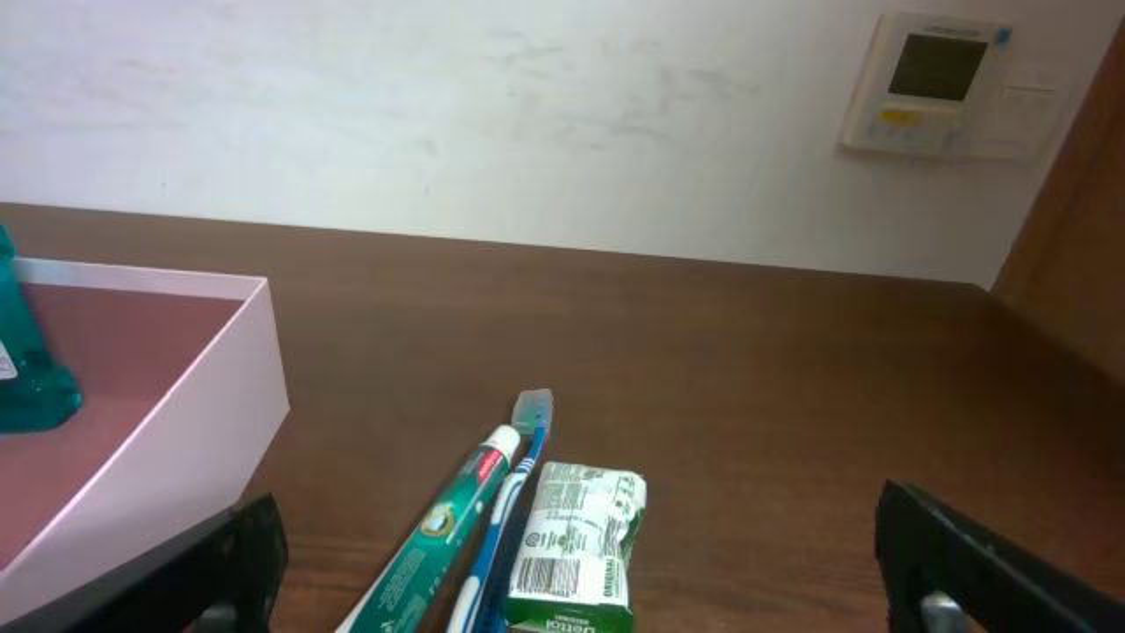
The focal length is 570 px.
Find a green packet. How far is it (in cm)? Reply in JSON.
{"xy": [568, 586], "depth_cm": 23.6}
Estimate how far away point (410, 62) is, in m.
0.531
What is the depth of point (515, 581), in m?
0.240
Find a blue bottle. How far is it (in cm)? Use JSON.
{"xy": [41, 398], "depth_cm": 30.9}
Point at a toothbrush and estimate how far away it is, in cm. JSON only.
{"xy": [533, 410], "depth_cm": 36.0}
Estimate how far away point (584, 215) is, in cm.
61.4
